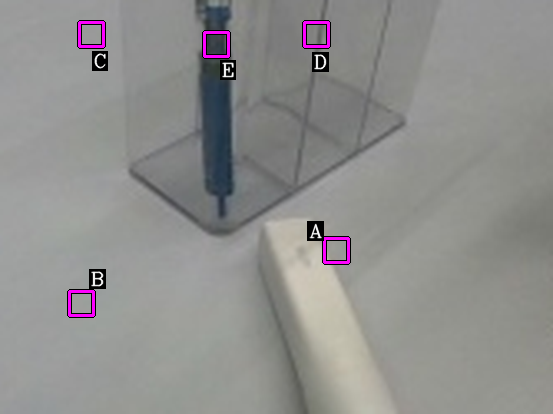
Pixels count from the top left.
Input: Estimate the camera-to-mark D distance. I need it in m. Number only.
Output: 0.251
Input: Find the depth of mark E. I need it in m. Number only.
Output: 0.227
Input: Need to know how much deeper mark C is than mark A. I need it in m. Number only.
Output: 0.113
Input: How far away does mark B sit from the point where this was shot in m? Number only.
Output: 0.245
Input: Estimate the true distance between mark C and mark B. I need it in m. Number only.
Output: 0.199
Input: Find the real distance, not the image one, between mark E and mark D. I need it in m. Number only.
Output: 0.041
